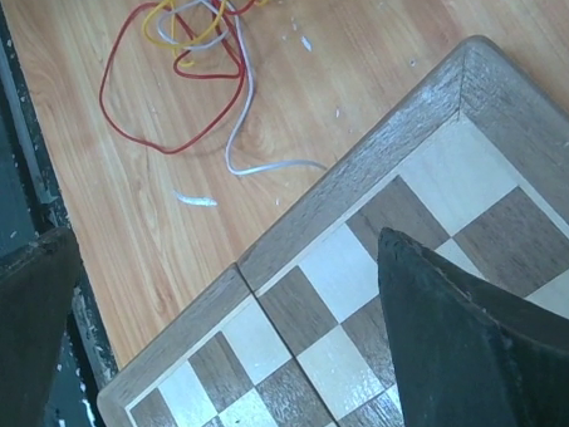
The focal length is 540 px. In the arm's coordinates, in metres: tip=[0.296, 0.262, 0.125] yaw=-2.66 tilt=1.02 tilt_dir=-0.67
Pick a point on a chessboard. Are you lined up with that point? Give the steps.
Chessboard: pixel (254, 398)
Where the gripper would land if it went straight down: (349, 225)
Error right in the image: about -0.050 m
Error up in the image: about -0.083 m
Image right, in the arm's axes = (cos(yaw), sin(yaw)) = (cos(-2.66), sin(-2.66)) = (-0.886, -0.463)
Image up, in the arm's axes = (-sin(yaw), cos(yaw)) = (0.463, -0.886)
Move = error right * image right + error up * image up = -0.050 * (-0.886, -0.463) + (-0.083) * (0.463, -0.886) = (0.006, 0.097) m
New position = tip + move = (0.296, 0.262) + (0.006, 0.097) = (0.302, 0.359) m
Length of the move = sqrt(0.006^2 + 0.097^2) = 0.097 m
Lined up (within 0.02 m)? 0.097 >= 0.02, so no
